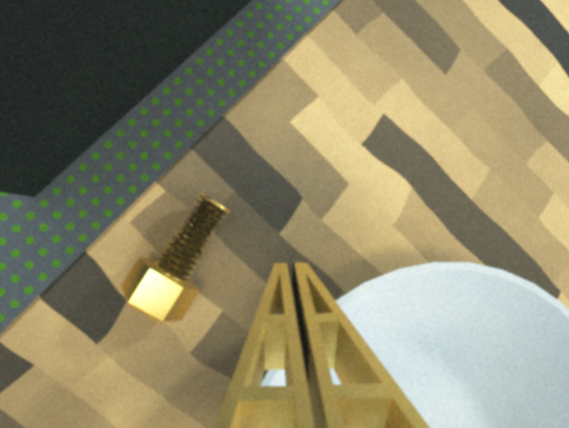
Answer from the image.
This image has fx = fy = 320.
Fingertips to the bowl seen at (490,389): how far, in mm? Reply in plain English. Straight-line range from the fingertips to the bowl seen at (490,389): 140 millimetres.
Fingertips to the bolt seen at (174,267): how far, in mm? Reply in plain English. Straight-line range from the fingertips to the bolt seen at (174,267): 49 millimetres.
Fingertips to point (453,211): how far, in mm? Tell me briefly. Straight-line range from the fingertips to point (453,211): 119 millimetres.
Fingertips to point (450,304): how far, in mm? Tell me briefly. Straight-line range from the fingertips to point (450,304): 94 millimetres.
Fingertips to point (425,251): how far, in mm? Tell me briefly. Straight-line range from the fingertips to point (425,251): 100 millimetres.
